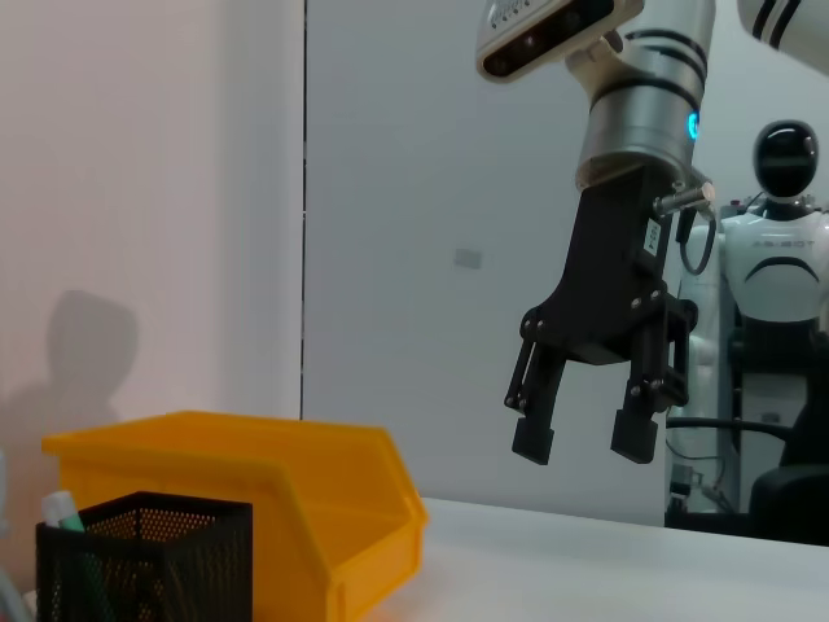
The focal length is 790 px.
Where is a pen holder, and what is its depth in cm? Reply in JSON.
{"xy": [157, 557], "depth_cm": 32.8}
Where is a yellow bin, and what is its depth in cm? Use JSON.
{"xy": [338, 506], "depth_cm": 56.3}
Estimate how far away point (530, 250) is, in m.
0.810
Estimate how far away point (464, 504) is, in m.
0.816
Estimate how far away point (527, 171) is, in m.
0.809
